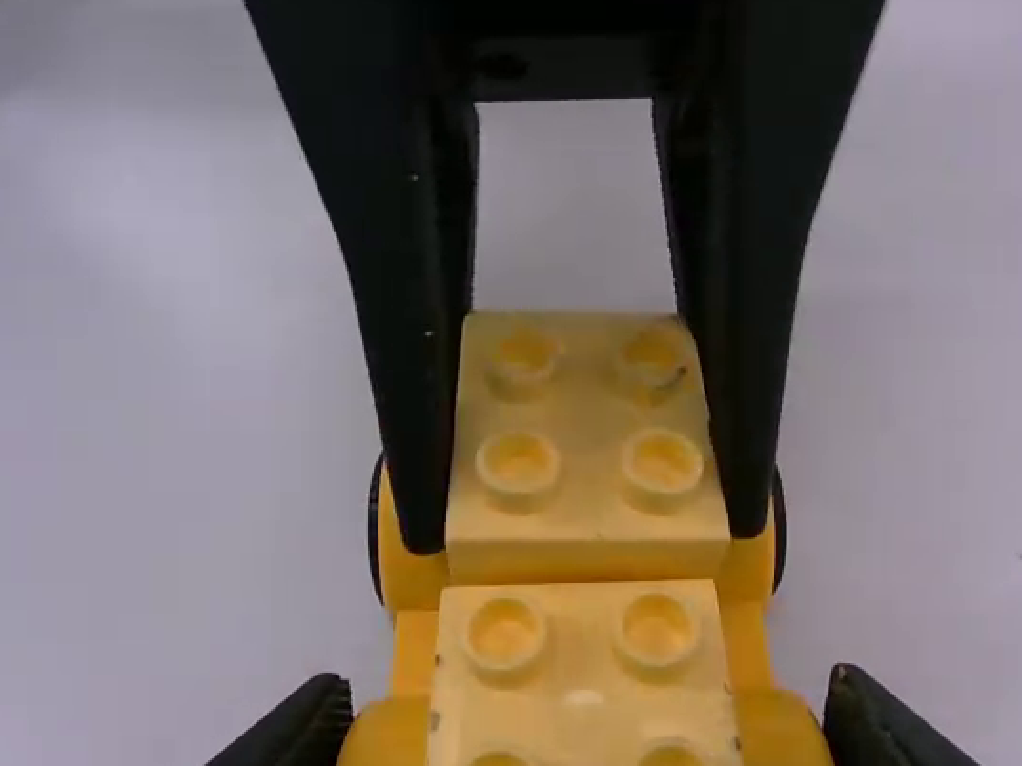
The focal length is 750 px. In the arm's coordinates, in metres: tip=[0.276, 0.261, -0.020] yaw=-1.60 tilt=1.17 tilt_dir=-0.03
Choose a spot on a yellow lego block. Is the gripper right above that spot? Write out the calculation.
Yellow lego block: at (586, 740)
Where the gripper would land: (583, 713)
Offset right in the picture ≈ 0.000 m
Offset up in the picture ≈ -0.010 m
Picture right, in the arm's axes = (cos(yaw), sin(yaw)) = (cos(-1.60), sin(-1.60)) = (-0.029, -1.000)
Picture up, in the arm's axes = (-sin(yaw), cos(yaw)) = (1.000, -0.029)
Move = offset right × picture right + offset up × picture up = 0.000 × (-0.029, -1.000) + (-0.010) × (1.000, -0.029) = (-0.010, 0.000) m
Target = tip + move = (0.276, 0.261) + (-0.010, 0.000) = (0.266, 0.261) m
Length of the move = √((-0.010)² + 0.000²) = 0.010 m
Lined up (within 0.02 m)? 0.010 < 0.02, so yes
